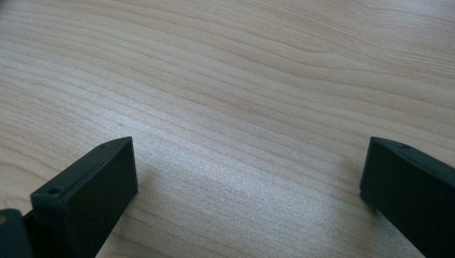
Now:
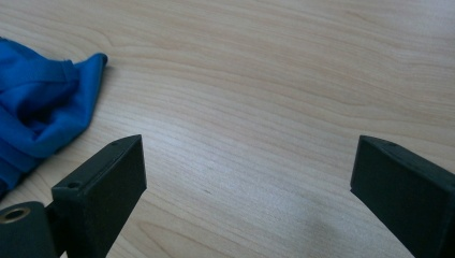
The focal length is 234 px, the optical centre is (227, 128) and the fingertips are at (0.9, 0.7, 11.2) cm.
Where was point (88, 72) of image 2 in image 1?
out of view
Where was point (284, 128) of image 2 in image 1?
[225, 76]
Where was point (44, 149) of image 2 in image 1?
out of view
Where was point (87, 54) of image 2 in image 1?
out of view
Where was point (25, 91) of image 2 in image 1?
out of view
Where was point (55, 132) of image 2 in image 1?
out of view
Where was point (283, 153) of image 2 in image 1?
[220, 106]
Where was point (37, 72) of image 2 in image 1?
out of view
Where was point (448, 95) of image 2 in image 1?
[418, 44]
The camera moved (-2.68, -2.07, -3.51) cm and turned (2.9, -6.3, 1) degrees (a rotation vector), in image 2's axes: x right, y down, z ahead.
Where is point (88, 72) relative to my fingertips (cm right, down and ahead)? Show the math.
Same point in image 1: out of view, so can't triangulate
Depth by eye ≈ 18.6 cm
Right of the camera = (x − centre x) × depth ÷ focal length = (88 − 227) × 18.6 ÷ 234 = -11.0 cm
Down from the camera = (y − centre y) × depth ÷ focal length = (72 − 128) × 18.6 ÷ 234 = -4.5 cm
From the fingertips = (right, down, depth) − fingertips = (-11.0, -4.5, 18.6) − (0.9, 0.7, 11.2) = (-11.9, -5.2, 7.4) cm
If I closed now, would that point be between the fingertips? no
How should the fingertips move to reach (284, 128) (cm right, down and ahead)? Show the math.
Same point in image 1: (225, 76)
Lens distortion: small
With the camera's turn undone = (225, 76) rotated by (-2.9, 6.3, -1) degrees = (250, 88)
Parallax in y = 88 − 128 = -40 px
Pixels from centre = 88 − 128 = -40 px
Depth = (focal length × move down − pixels from centre × move ahead) ÷ parallax = (234 × (-2.07) − (-40) × (-3.51)) ÷ (-40) = (-484.38 − 140.4) ÷ (-40) = -624.78 ÷ (-40) = 15.6 cm
Right of the camera = (x − centre x) × depth ÷ focal length = (284 − 227) × 15.6 ÷ 234 = 3.8 cm
Down from the camera = (y − centre y) × depth ÷ focal length = (128 − 128) × 15.6 ÷ 234 = 0.0 cm
From the fingertips = (right, down, depth) − fingertips = (3.8, 0.0, 15.6) − (0.9, 0.7, 11.2) = (2.9, -0.7, 4.4) cm
If I closed now, would that point be between the fingertips? no
